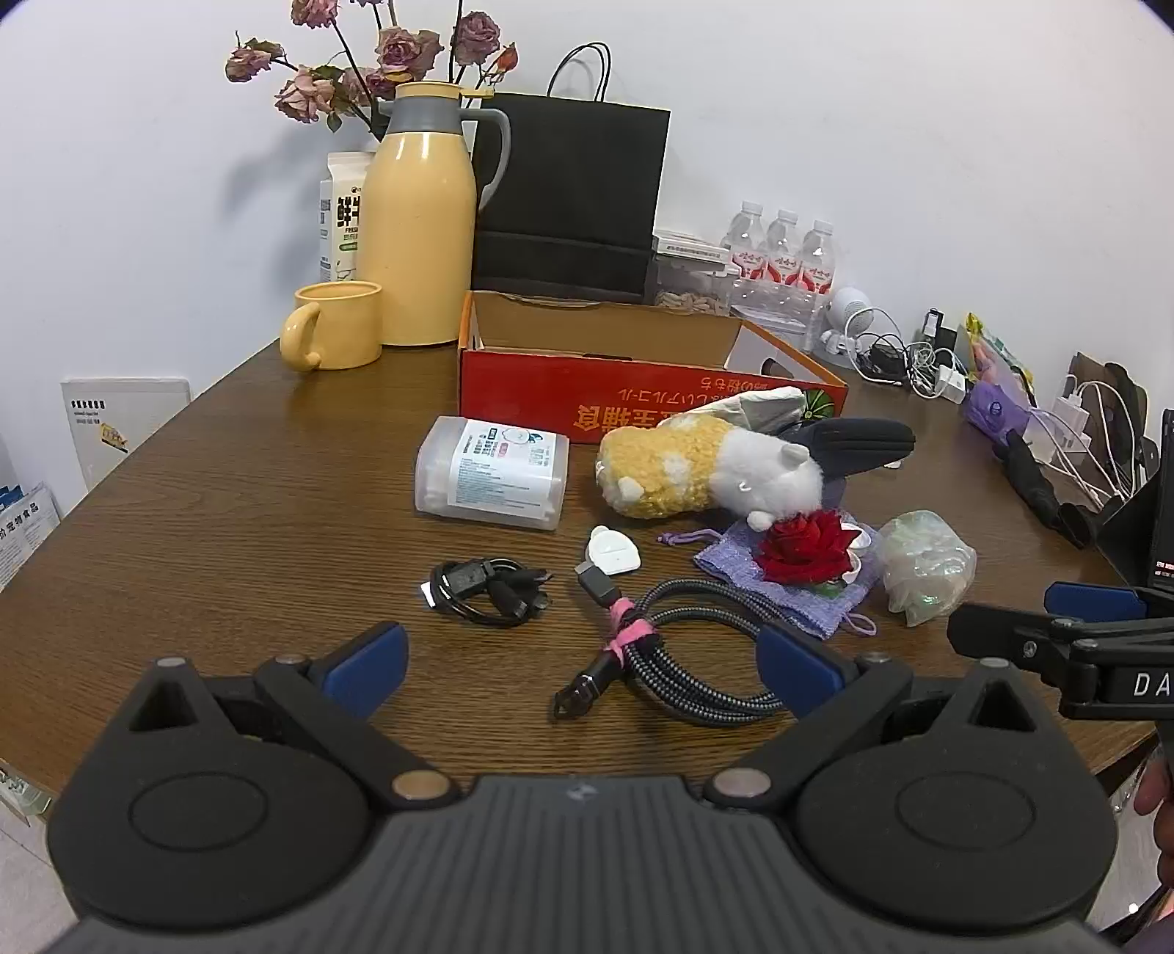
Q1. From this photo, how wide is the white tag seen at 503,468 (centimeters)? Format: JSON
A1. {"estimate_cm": 5}

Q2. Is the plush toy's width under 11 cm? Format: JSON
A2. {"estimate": true}

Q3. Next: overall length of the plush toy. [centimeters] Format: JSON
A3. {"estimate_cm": 13}

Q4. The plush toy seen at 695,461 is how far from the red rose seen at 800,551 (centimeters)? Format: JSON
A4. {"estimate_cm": 8}

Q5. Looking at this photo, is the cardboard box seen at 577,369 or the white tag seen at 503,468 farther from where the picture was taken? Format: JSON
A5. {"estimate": "cardboard box"}

